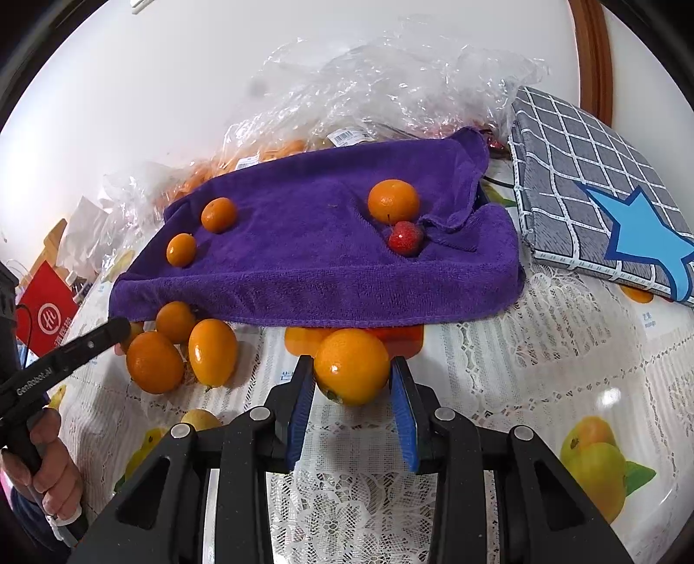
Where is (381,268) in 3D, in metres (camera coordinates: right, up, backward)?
(0.014, 0.013, -0.128)

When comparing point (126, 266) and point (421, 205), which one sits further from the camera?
point (126, 266)

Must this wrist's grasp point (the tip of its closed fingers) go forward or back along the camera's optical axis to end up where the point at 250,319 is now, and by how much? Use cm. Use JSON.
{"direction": "forward", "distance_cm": 3.7}

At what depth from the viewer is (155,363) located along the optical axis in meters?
0.129

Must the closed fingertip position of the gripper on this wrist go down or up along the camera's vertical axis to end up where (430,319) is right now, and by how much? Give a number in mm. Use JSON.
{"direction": "up", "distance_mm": 24}

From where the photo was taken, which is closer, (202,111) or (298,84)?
(298,84)

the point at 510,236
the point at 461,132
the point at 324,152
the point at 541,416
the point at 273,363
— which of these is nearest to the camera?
the point at 541,416

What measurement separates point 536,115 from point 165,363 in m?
0.431

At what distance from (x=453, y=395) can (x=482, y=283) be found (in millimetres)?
55

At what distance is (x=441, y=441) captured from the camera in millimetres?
69

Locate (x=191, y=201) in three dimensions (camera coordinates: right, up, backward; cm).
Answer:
(-20.7, 12.1, -28.4)

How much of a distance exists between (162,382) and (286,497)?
10.3 centimetres

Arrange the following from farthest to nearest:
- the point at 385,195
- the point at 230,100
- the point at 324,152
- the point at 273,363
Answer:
the point at 230,100 → the point at 324,152 → the point at 385,195 → the point at 273,363

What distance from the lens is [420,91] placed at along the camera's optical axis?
0.261 m

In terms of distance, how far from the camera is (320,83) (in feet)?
1.017

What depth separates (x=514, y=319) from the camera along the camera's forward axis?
13.3 cm

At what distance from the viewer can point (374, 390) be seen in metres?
0.108

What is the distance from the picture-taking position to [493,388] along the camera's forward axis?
11.2 centimetres

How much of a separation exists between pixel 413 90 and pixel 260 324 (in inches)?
13.17

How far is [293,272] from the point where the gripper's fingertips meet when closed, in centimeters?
5.9

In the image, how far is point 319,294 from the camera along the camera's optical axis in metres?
0.140

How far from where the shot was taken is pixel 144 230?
13.34 inches

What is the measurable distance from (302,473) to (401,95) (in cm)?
40.2

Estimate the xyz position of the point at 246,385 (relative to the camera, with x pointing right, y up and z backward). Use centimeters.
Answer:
(-6.2, -5.2, -14.2)

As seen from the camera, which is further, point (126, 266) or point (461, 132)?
point (126, 266)

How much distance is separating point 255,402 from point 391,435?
0.249 ft

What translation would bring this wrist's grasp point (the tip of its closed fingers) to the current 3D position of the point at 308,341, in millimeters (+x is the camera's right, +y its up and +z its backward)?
(-26, 10, -25)
